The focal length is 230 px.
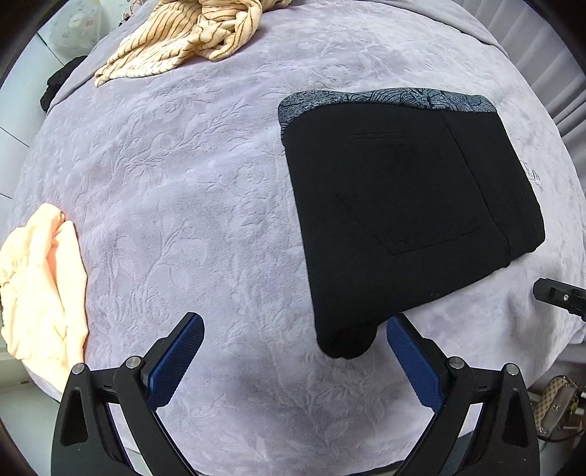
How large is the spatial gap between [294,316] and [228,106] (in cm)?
22.3

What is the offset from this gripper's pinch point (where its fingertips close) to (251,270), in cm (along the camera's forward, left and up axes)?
(4.7, 3.3, 1.8)

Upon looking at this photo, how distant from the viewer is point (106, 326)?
0.553 feet

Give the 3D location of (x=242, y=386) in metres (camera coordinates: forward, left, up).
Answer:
(0.159, 0.042, -0.114)

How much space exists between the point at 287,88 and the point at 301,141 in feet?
0.38

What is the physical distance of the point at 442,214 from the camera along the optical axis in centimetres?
13.3

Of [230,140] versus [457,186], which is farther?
[230,140]

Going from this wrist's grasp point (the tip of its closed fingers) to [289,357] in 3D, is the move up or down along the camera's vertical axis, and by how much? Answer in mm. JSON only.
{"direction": "down", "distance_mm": 49}

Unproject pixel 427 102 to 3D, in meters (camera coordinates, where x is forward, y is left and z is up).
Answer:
(0.146, -0.120, 0.132)

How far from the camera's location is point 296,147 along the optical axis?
0.487ft

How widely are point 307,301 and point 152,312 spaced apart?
141 millimetres

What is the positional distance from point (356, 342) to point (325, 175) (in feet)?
0.35

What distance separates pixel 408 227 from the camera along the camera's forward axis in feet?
0.43

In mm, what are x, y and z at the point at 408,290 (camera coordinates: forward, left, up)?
(125, -70, -26)

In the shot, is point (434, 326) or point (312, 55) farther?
point (312, 55)

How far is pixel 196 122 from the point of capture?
0.672 feet

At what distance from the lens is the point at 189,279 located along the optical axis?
0.18 meters

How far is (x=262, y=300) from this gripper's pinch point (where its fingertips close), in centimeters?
4.8

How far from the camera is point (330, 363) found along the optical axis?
0.16m

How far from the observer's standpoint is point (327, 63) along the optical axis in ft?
0.69

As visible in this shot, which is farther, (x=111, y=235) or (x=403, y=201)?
(x=111, y=235)

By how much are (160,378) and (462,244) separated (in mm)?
189

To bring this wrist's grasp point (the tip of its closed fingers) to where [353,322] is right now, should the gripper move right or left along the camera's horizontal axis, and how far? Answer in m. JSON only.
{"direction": "right", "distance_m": 0.035}

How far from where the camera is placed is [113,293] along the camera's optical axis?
0.17 meters

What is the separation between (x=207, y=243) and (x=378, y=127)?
0.17 m
